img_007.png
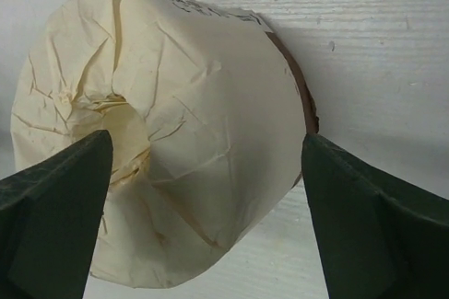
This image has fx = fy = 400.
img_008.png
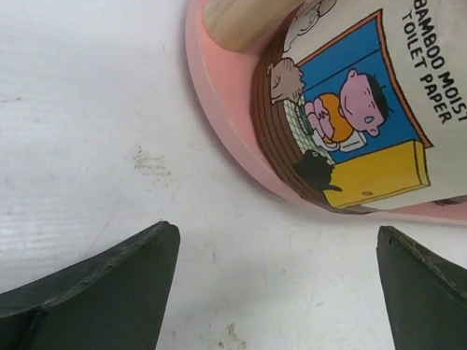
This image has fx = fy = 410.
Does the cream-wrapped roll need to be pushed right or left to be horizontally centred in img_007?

Right.

